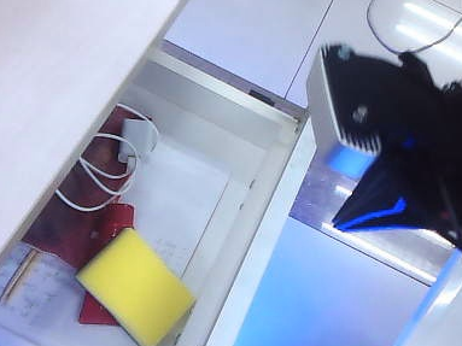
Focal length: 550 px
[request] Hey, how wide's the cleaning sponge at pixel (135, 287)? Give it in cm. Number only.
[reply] 6.9
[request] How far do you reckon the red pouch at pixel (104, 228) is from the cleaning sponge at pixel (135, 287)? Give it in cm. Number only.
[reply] 8.2
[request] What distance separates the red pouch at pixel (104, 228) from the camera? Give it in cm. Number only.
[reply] 58.6
